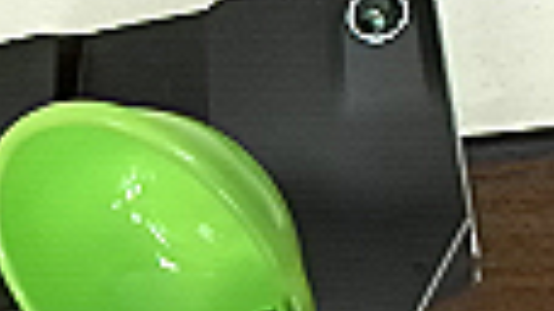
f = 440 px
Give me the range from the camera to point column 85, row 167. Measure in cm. 15.7 cm
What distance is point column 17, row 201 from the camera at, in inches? 5.9 in
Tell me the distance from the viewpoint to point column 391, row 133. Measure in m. 0.417 m
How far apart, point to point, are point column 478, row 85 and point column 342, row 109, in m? 0.349 m
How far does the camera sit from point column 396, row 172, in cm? 41.2 cm
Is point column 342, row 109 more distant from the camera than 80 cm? nope
